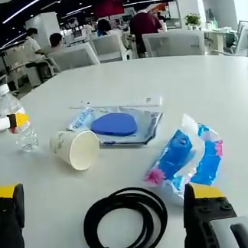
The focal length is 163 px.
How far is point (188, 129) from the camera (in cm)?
22.2
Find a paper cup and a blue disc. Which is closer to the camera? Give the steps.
Paper cup: at (76, 149), depth ≈ 27.6 cm
Blue disc: at (115, 125), depth ≈ 37.1 cm
Compare the depths: 27.6 < 37.1
Closer: paper cup
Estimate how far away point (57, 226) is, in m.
0.20
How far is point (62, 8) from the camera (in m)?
5.04
